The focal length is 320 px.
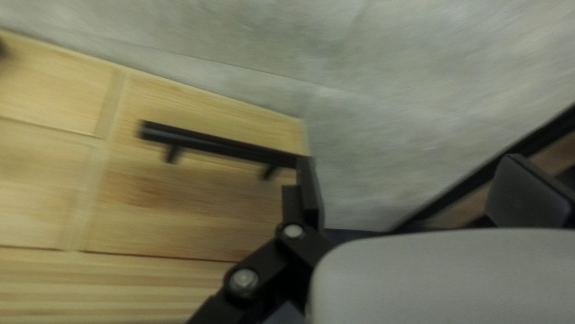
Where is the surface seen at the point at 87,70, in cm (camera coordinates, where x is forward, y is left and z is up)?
(23.2, 14.2, 6.8)

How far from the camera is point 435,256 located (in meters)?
0.08

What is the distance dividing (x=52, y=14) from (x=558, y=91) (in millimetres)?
459

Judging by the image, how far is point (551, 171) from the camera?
46.8cm

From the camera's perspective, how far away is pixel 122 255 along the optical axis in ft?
0.59

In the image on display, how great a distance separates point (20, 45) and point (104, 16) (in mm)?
58

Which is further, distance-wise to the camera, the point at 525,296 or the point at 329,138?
the point at 329,138

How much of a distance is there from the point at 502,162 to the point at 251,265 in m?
0.12

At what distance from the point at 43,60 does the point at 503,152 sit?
50.2cm

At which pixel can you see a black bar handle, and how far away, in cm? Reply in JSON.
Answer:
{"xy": [215, 144], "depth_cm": 20.8}

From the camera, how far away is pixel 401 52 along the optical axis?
0.903ft

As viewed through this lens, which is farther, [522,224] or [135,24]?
[135,24]

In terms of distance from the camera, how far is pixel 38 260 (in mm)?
161

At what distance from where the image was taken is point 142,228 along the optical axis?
192mm

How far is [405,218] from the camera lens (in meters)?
0.59

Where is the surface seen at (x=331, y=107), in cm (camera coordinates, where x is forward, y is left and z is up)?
(32.5, -4.6, 5.7)

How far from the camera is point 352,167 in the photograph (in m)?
0.42

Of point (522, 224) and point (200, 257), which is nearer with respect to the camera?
point (522, 224)
